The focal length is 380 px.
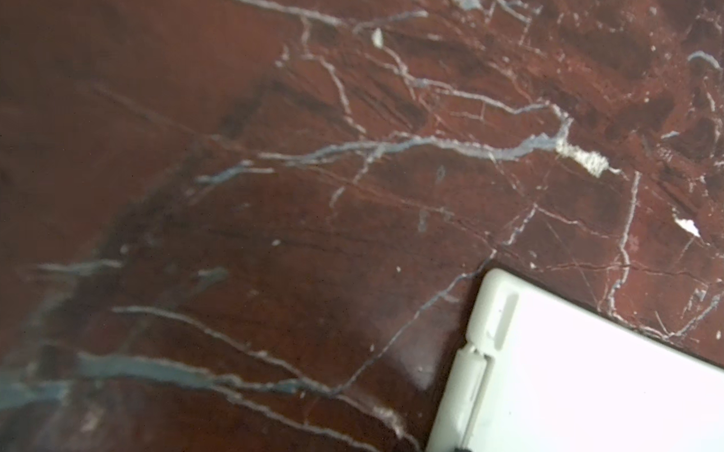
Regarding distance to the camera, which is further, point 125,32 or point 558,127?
point 558,127

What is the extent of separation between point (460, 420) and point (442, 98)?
7.7cm

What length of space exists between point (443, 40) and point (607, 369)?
10.2cm

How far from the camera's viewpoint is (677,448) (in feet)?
0.382

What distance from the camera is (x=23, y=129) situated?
0.074 meters

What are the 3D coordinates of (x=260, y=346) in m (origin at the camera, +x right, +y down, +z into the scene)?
(-0.021, 0.024, 0.084)

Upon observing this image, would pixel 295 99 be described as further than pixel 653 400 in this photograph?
No

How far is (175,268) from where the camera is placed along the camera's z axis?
8.0 cm

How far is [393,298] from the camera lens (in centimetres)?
9.0

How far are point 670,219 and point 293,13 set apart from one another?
0.126 metres

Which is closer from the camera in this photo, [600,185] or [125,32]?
[125,32]

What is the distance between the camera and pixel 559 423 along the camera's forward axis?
0.335ft

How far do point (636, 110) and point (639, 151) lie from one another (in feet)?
0.039

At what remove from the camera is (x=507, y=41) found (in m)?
0.093

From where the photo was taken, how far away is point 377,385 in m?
0.091

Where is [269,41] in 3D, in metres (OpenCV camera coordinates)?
(-0.017, -0.034, 0.081)

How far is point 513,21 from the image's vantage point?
93 millimetres

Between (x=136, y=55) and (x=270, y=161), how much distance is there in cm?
2.7

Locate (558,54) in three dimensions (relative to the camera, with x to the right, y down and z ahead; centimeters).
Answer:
(5.3, -4.4, 9.7)

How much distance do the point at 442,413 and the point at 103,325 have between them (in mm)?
75

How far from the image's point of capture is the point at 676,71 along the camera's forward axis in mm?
107
